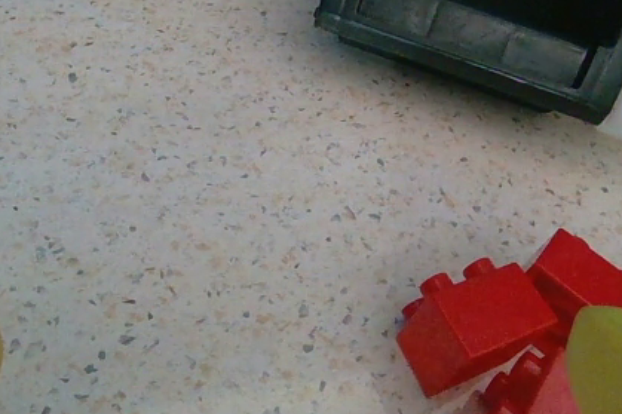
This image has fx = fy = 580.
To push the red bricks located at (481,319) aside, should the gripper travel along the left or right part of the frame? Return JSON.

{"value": "right"}

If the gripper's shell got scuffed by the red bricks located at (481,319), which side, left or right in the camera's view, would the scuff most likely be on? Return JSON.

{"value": "right"}

